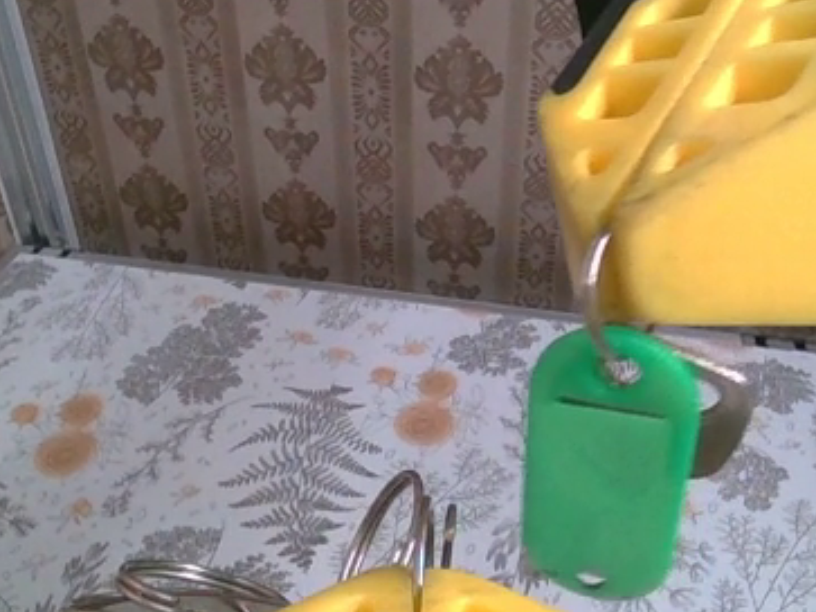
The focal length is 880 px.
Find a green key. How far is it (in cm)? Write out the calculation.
Position in the image: (610, 457)
Endpoints: (527, 458), (693, 466)
Span in pixels = √((693 − 527)² + (466 − 458)²) = 166 px
Real span ≈ 2.1 cm
Distance from the camera = focal length × real span ÷ span in pixels = 880 × 2.1 ÷ 166 = 11.1 cm
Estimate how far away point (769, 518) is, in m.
0.524
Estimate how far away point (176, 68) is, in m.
0.724
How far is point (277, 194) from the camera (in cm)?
77.4
